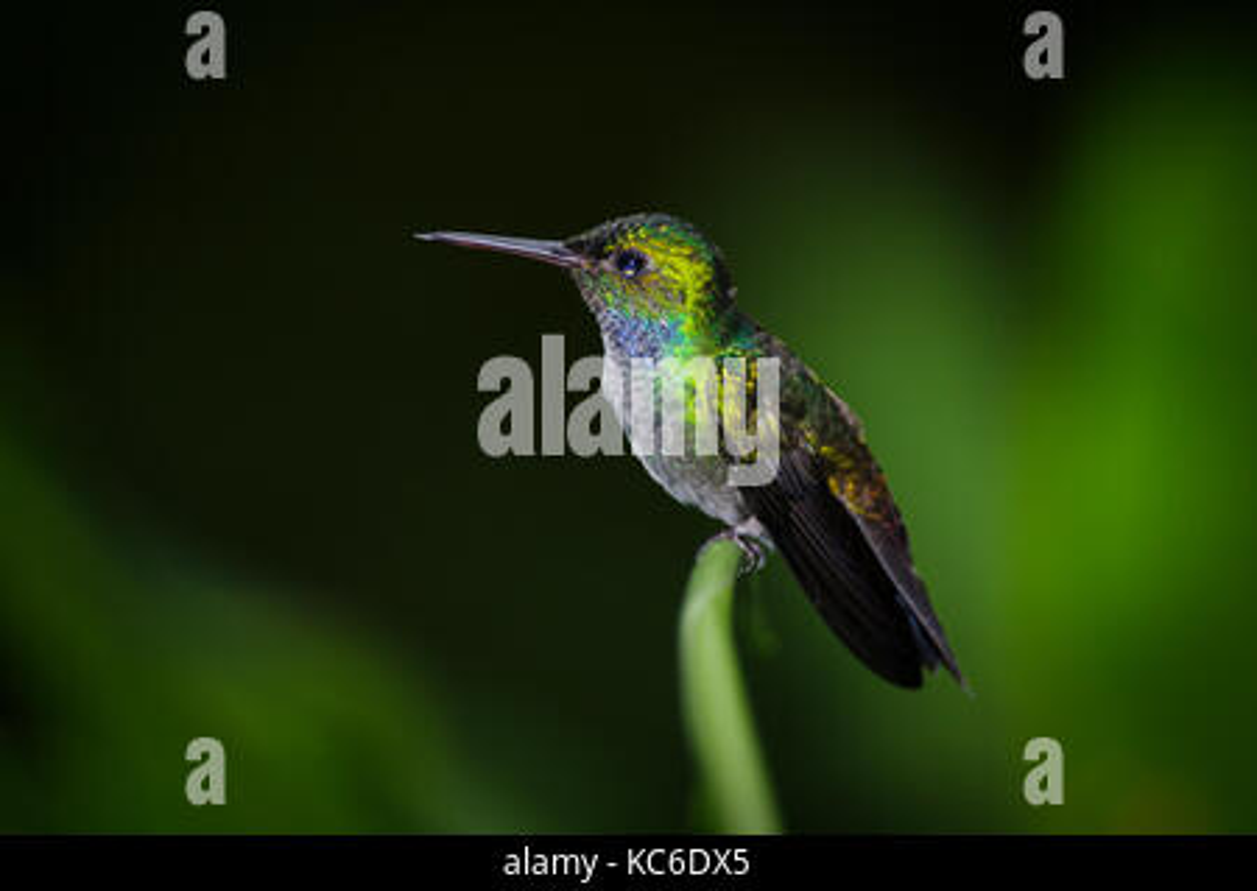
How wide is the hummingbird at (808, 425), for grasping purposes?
21 mm.
